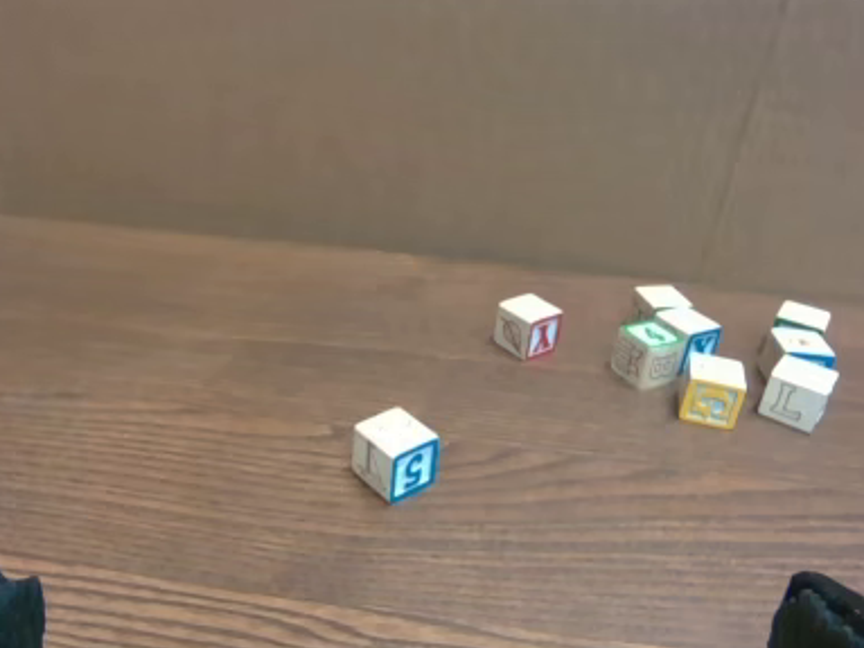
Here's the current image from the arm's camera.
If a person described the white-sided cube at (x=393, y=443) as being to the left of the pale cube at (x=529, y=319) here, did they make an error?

no

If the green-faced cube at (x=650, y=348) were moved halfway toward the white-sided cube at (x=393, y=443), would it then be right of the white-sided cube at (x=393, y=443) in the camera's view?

yes

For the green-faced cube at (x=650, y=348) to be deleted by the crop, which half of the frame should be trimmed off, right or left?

right

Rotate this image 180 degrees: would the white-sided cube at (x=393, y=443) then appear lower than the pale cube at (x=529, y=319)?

no

